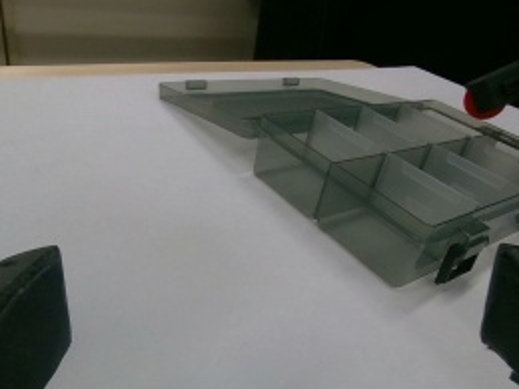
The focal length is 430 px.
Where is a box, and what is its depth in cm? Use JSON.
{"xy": [368, 234], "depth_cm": 22.6}
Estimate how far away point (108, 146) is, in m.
0.291
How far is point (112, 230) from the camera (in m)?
0.221
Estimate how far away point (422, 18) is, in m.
1.157
